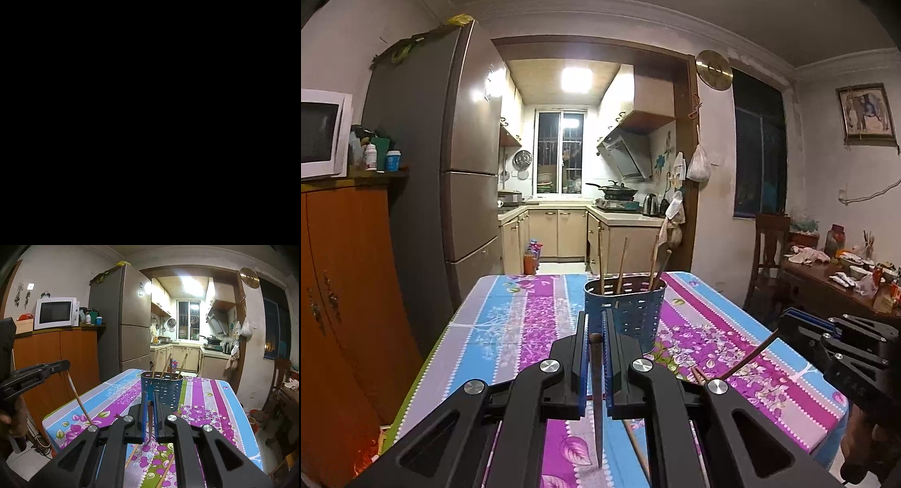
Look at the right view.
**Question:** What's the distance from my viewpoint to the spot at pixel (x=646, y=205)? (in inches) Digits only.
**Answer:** 88.2

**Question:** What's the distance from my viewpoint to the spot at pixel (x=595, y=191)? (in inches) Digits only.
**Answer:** 147.4

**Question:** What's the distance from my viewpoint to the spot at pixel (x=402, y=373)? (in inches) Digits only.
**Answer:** 25.7

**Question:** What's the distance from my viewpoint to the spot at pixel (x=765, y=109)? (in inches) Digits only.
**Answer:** 66.7

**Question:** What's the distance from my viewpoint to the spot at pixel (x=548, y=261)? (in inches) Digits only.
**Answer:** 133.9

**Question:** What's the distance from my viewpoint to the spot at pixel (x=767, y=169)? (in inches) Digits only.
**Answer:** 72.1

